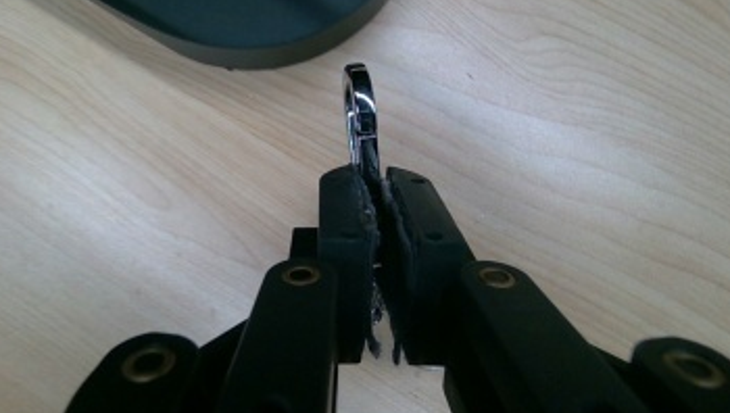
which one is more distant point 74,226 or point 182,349 point 74,226
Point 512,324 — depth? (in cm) 6.4 cm
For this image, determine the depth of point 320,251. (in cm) 7.9 cm
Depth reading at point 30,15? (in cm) 19.3 cm
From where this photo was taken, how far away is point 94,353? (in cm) 19.6 cm
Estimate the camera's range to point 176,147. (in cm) 19.9 cm
